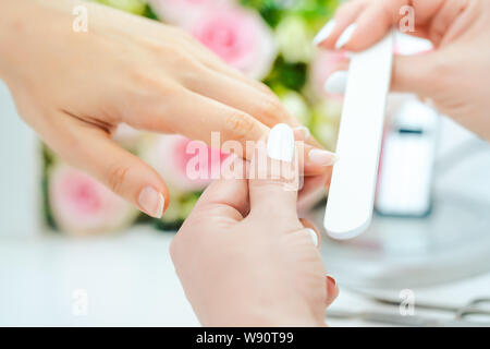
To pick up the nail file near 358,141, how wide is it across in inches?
around 0.7 inches

